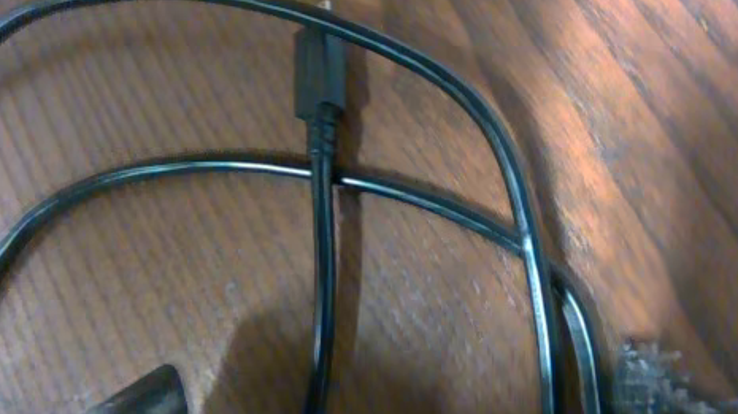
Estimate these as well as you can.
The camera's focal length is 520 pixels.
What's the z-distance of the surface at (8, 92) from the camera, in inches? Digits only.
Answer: 5.1
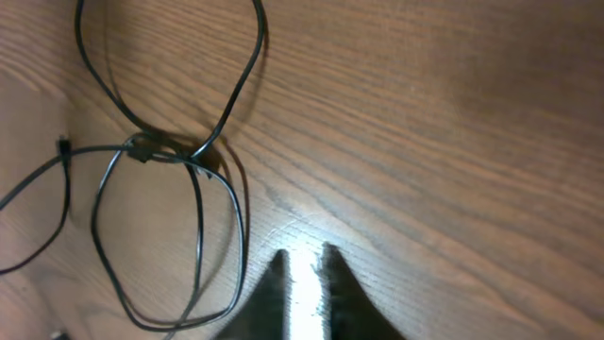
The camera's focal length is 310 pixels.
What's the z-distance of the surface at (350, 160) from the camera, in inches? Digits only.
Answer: 8.9
